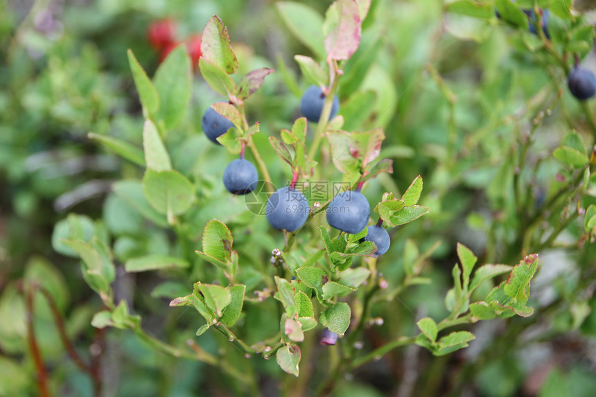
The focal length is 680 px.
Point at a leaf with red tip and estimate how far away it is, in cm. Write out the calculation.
Position in the image: (218, 46)
Endpoints: (208, 20), (229, 73)
Size in pixels = sqrt((229 - 208)^2 + (73 - 20)^2) = 57 px
Actual size: about 1.0 cm
Distance from the camera = focal length * actual size / size in pixels = 680 * 1.0 / 57 = 11.9 cm
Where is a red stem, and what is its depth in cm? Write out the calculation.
Position in the image: (64, 332)
Endpoints: (40, 285), (89, 373)
Size in pixels = sqrt((89 - 40)^2 + (373 - 285)^2) = 101 px
Actual size: about 2.6 cm
Distance from the camera = focal length * actual size / size in pixels = 680 * 2.6 / 101 = 17.5 cm
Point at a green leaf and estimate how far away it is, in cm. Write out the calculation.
Position in the image: (174, 86)
Endpoints: (169, 129), (179, 45)
Size in pixels = sqrt((179 - 169)^2 + (129 - 45)^2) = 85 px
Actual size: about 1.9 cm
Distance from the camera = focal length * actual size / size in pixels = 680 * 1.9 / 85 = 15.2 cm
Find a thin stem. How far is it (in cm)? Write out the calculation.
Position in the image: (35, 346)
Endpoints: (25, 287), (44, 396)
Size in pixels = sqrt((44 - 25)^2 + (396 - 287)^2) = 111 px
Actual size: about 2.9 cm
Distance from the camera = focal length * actual size / size in pixels = 680 * 2.9 / 111 = 17.8 cm
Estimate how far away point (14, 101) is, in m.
0.23
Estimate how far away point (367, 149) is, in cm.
11.4
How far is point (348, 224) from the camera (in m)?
0.11
